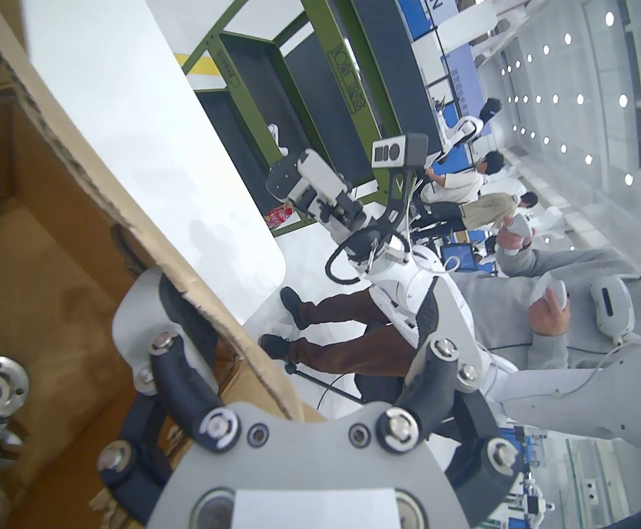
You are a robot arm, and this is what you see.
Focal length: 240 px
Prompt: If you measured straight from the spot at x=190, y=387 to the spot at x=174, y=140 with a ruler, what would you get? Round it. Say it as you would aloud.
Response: seventeen inches

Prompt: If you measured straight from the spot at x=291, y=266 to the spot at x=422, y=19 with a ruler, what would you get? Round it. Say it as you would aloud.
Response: one hundred ninety-eight inches

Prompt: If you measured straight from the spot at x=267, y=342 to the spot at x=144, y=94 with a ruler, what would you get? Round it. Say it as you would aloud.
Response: forty-one inches

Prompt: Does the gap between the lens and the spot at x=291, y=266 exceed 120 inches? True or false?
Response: false

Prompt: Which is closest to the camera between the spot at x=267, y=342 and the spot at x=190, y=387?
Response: the spot at x=190, y=387

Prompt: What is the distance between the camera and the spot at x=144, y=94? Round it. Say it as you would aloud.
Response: thirteen inches

